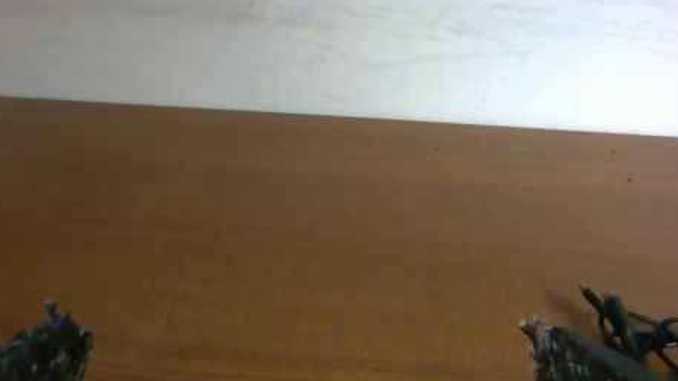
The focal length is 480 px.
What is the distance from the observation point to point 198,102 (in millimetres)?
628

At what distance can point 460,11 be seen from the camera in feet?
1.81

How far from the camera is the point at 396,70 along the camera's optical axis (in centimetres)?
59.3

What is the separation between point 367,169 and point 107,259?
264mm

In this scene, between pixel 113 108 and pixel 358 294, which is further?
pixel 113 108

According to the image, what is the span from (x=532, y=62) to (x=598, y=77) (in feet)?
0.27

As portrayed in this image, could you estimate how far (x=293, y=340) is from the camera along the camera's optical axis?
31.1cm

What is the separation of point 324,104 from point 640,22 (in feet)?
1.24

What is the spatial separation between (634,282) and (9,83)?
753mm

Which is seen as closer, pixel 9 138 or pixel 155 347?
pixel 155 347

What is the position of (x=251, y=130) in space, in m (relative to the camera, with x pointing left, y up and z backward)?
(0.105, 0.072, -0.575)

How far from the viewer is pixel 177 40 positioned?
0.59m

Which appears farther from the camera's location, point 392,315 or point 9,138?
point 9,138

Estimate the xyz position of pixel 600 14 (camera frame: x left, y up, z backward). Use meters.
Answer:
(-0.296, 0.200, -0.545)

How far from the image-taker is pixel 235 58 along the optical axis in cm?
59.6

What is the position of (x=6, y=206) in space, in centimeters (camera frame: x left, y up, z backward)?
(29.9, -1.4, -41.9)

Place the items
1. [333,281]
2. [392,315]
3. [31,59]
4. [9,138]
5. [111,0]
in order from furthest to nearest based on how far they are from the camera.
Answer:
[31,59] → [111,0] → [9,138] → [333,281] → [392,315]

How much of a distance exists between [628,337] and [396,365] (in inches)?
5.80

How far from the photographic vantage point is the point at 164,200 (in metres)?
0.44

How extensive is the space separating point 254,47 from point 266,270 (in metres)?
0.33

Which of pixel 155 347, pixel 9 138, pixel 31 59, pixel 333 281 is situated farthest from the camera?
pixel 31 59

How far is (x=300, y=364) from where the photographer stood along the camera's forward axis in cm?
29.5

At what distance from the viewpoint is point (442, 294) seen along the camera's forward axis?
1.155 ft
